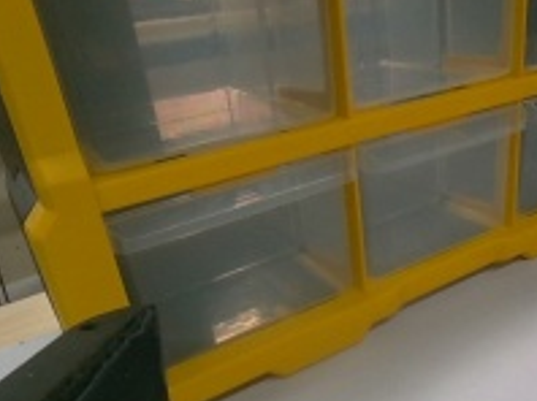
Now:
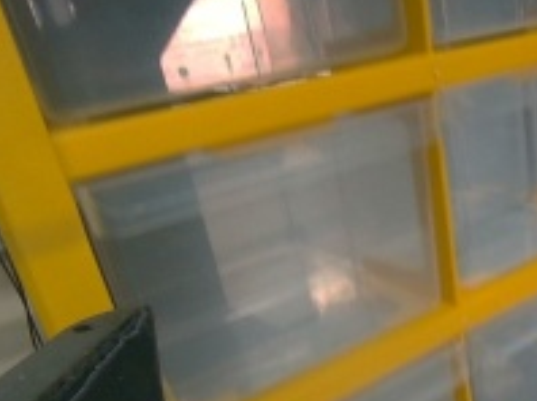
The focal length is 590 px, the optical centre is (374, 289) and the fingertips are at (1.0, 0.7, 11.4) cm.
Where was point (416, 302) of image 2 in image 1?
[314, 113]
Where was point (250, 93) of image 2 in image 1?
out of view
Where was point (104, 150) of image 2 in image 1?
out of view
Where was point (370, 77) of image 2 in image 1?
out of view
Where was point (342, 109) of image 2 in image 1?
out of view
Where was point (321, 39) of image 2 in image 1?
out of view
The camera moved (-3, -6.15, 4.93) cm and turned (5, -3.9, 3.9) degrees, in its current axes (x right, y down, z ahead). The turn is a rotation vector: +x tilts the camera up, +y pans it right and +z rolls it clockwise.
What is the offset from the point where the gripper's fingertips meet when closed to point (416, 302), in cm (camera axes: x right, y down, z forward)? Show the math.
Match in image 1: (314, 113)
Lens distortion: small
Corrected for the turn = (314, 113) rotated by (-5, 3.9, -3.9) degrees = (345, 171)
Disparity in y = 171 - 302 = -131 px
Pixels from centre = 171 - 289 = -118 px
Depth = (focal length * move down - pixels from centre * move ahead) / disparity = (590 * (-6.15) - (-118) * 4.93) / (-131) = (-3628.5 - (-581.74)) / (-131) = -3046.76 / (-131) = 23.3 cm
Right of the camera = (x - centre x) * depth / focal length = (416 - 374) * 23.3 / 590 = 1.7 cm
Down from the camera = (y - centre y) * depth / focal length = (302 - 289) * 23.3 / 590 = 0.5 cm
From the fingertips = (right, down, depth) - fingertips = (1.7, 0.5, 23.3) - (1.0, 0.7, 11.4) = (0.7, -0.2, 11.9) cm
Between the fingers? no
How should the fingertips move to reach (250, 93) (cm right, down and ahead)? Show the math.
Match in image 1: out of view, so can't triangulate
Depth ≈ 16.4 cm
Right of the camera = (x - centre x) * depth / focal length = (250 - 374) * 16.4 / 590 = -3.4 cm
Down from the camera = (y - centre y) * depth / focal length = (93 - 289) * 16.4 / 590 = -5.4 cm
From the fingertips = (right, down, depth) - fingertips = (-3.4, -5.4, 16.4) - (1.0, 0.7, 11.4) = (-4.4, -6.1, 5.0) cm
Between the fingers? no
